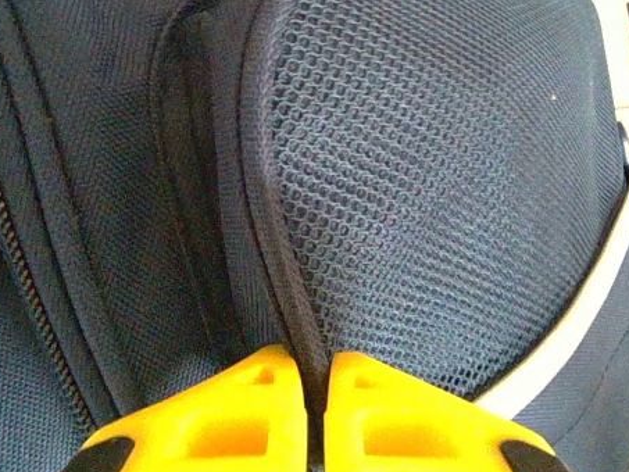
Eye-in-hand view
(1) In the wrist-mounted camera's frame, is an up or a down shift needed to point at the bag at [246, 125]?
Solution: Up.
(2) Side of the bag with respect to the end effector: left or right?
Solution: Left.
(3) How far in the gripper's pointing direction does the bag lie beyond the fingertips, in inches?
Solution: Approximately 0.6 inches.
